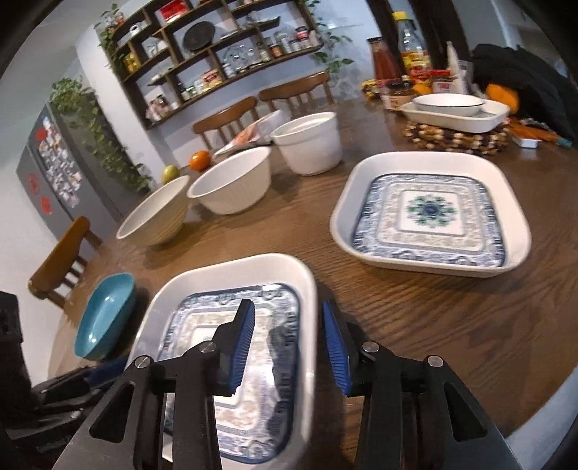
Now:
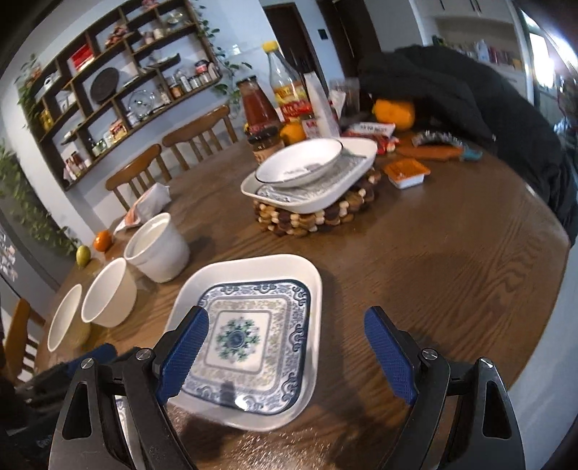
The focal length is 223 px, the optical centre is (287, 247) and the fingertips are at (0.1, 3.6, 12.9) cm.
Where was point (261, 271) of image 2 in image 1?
[439, 166]
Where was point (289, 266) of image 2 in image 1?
[469, 163]
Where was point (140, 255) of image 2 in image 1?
[296, 134]
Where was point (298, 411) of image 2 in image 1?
[509, 269]
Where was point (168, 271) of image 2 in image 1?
[325, 160]
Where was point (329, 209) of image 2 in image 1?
[484, 136]
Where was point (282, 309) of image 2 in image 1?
[467, 192]
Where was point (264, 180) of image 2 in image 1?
[429, 104]
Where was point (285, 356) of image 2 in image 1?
[484, 224]
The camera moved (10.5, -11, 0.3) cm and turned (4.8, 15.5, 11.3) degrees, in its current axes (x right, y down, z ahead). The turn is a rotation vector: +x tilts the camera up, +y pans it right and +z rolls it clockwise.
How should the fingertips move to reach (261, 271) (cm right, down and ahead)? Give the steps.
Same point in image 1: (439, 166)
Lens distortion: too large to triangulate
Estimated depth ≈ 20.6 cm
Right of the camera = (x − centre x) × depth / focal length = (261 − 287) × 20.6 / 223 = -2.4 cm
Down from the camera = (y − centre y) × depth / focal length = (271 − 247) × 20.6 / 223 = 2.2 cm
Offset = (right, down, depth) − fingertips = (-2.4, 2.2, 20.6) − (0.1, 3.6, 12.9) = (-2.5, -1.4, 7.7) cm
Would closing now pinch that exact spot? no
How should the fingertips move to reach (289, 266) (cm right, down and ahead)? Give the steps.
Same point in image 1: (469, 163)
Lens distortion: too large to triangulate
Estimated depth ≈ 19.5 cm
Right of the camera = (x − centre x) × depth / focal length = (289 − 287) × 19.5 / 223 = 0.2 cm
Down from the camera = (y − centre y) × depth / focal length = (266 − 247) × 19.5 / 223 = 1.7 cm
Offset = (right, down, depth) − fingertips = (0.2, 1.7, 19.5) − (0.1, 3.6, 12.9) = (0.1, -1.9, 6.6) cm
Would closing now pinch that exact spot? no
